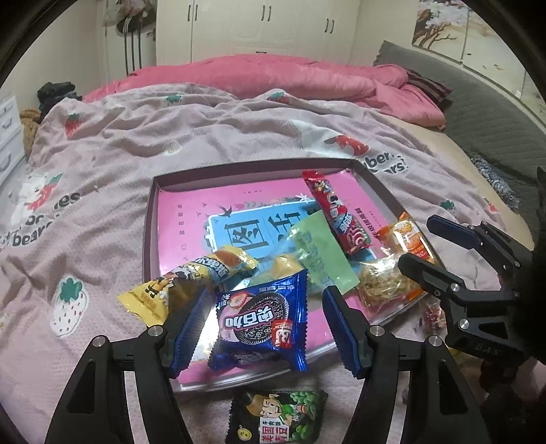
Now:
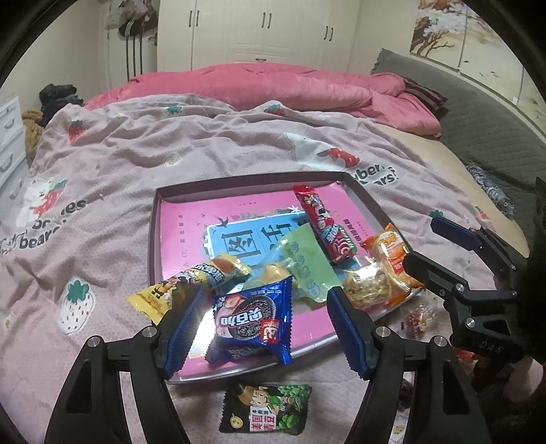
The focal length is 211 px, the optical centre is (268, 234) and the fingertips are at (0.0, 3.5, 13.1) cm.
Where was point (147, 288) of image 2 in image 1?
[141, 286]
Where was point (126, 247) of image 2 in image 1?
[120, 240]
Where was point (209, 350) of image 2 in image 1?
[212, 355]
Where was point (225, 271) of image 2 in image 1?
[229, 264]
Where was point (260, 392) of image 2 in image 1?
[271, 402]
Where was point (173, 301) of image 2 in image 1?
[170, 300]
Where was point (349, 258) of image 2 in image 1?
[364, 249]
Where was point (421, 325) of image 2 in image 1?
[440, 321]
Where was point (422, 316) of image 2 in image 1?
[440, 311]
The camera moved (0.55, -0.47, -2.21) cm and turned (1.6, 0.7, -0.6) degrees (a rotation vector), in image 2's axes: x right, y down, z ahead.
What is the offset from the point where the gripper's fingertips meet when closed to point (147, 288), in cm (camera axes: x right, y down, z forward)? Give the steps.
In image 1: (141, 286)
Lens distortion: too large to triangulate
Depth by eye ≈ 14.4 cm
Right of the camera ≈ -9.6 cm
Down from the camera ≈ 4.3 cm
Offset = (right, down, depth) - fingertips = (-9.6, 4.3, 14.4) - (0.0, 3.5, 13.1) = (-9.6, 0.8, 1.3) cm
If I closed now, would that point be between the fingertips? no
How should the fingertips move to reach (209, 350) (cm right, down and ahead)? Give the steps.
In image 1: (212, 355)
Lens distortion: large, but it has little effect on this depth
Corrected for the turn = (212, 355) rotated by (-1.6, -0.7, 0.6) degrees = (207, 363)
Disparity in y = 363 - 350 = 13 px
Pixels from centre = 363 - 234 = 129 px
Depth = (focal length × move down - pixels from centre × move ahead) / disparity = (211 × (-0.47) - 129 × (-2.21)) / 13 = (-99.17 - (-285.09)) / 13 = 185.92 / 13 = 14.3 cm
Right of the camera ≈ -4.6 cm
Down from the camera ≈ 9.1 cm
Offset = (right, down, depth) - fingertips = (-4.6, 9.1, 14.3) - (0.0, 3.5, 13.1) = (-4.6, 5.6, 1.2) cm
If I closed now, would that point be between the fingertips? no
